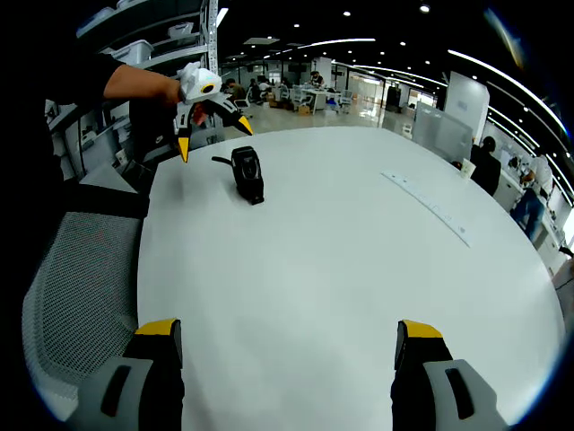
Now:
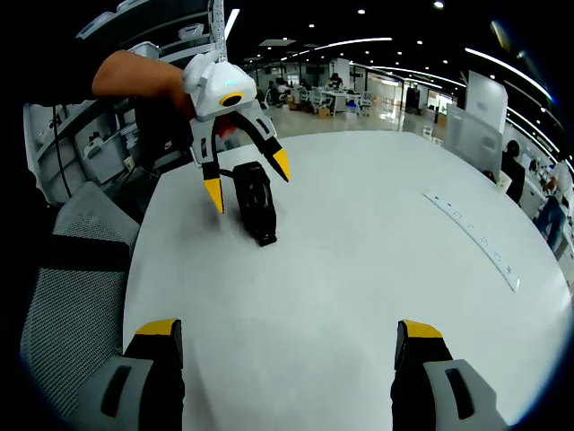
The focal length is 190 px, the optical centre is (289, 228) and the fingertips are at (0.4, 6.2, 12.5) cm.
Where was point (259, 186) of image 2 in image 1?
[252, 161]
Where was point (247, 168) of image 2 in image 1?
[240, 150]
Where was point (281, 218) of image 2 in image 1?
[267, 188]
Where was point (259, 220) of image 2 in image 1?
[252, 186]
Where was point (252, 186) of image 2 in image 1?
[247, 160]
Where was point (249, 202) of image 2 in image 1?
[245, 173]
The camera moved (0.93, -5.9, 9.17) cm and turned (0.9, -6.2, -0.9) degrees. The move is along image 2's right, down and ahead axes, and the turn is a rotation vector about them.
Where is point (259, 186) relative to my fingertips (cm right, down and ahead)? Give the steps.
In image 1: (252, 161)
Lens distortion: too large to triangulate
Depth by eye ~ 22.9 cm
Right of the camera ~ -3.7 cm
Down from the camera ~ -5.2 cm
Offset = (right, down, depth) - fingertips = (-3.7, -5.2, 22.9) - (0.4, 6.2, 12.5) = (-4.1, -11.4, 10.4) cm
Would closing now pinch that exact spot? no
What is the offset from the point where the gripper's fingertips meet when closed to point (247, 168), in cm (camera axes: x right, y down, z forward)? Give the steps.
In image 1: (240, 150)
Lens distortion: too large to triangulate
Depth by eye ~ 23.0 cm
Right of the camera ~ -5.4 cm
Down from the camera ~ -7.7 cm
Offset = (right, down, depth) - fingertips = (-5.4, -7.7, 23.0) - (0.4, 6.2, 12.5) = (-5.8, -13.9, 10.5) cm
Would closing now pinch that exact spot? no
